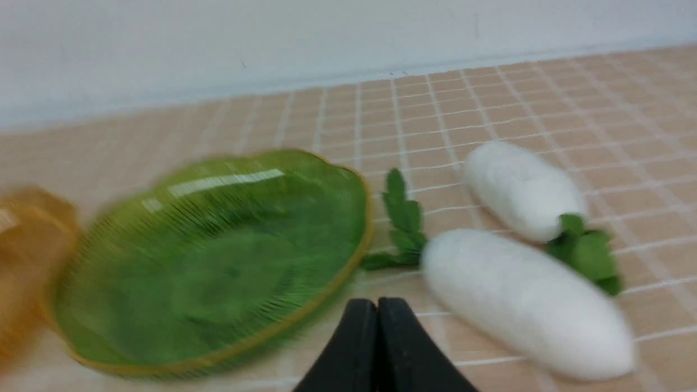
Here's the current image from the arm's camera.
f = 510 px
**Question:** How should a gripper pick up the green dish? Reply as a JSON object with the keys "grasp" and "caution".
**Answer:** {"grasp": "pinch the rim with one jaw inside and one outside", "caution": "grip gently and keep it level while lifting"}

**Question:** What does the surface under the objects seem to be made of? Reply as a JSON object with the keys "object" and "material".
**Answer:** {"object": "surface under the objects", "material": "brownish tiles with pale grout lines, or a tile-patterned covering"}

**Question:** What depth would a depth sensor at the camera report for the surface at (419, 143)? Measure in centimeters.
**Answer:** 53.0

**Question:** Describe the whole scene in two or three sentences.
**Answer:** A shiny green dish sits on a brownish tiled surface, with part of an orange-brown dish at the left edge. To the right lie two white, radish-like vegetables with green leafy parts. Dark gripper tips show at the bottom, and a pale wall runs along the back.

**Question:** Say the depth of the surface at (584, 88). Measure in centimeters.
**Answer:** 54.1

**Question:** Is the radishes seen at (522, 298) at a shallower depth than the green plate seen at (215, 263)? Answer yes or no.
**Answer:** yes

